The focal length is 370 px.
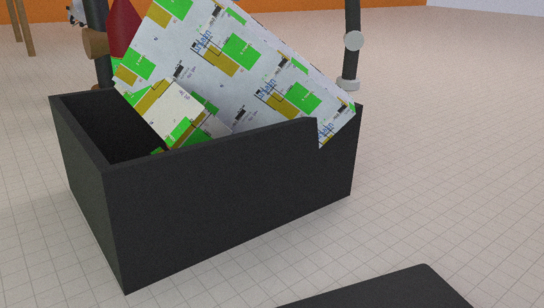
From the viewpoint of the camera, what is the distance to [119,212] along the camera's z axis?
0.406 metres

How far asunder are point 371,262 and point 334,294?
0.096 metres

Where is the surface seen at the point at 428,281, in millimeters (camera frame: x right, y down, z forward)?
(199, 161, 474)

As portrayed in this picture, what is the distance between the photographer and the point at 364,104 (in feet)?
3.726

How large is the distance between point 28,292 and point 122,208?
17.7 centimetres

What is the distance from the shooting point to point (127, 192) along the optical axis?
0.403m

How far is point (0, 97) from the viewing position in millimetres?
1092

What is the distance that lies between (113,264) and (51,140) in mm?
505

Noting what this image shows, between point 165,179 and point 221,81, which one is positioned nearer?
point 165,179

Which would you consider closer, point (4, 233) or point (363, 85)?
point (4, 233)

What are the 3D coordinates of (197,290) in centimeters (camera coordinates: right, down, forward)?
(-9.3, 17.0, 46.3)

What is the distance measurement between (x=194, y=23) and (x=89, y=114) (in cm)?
26.9

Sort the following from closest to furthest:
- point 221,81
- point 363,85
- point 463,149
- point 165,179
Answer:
point 165,179, point 221,81, point 463,149, point 363,85

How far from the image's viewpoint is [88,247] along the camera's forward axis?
528 millimetres

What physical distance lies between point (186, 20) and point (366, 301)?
0.414 meters

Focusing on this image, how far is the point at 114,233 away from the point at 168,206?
0.065 metres

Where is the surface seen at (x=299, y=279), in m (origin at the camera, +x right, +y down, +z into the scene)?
(0.036, 0.163, 0.486)

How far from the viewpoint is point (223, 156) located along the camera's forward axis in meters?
0.464

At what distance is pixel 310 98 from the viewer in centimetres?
52.6

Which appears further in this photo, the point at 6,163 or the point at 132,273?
the point at 6,163

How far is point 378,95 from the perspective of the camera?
1.230 meters

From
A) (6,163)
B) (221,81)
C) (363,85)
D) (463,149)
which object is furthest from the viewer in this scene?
(363,85)

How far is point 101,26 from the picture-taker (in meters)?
1.012
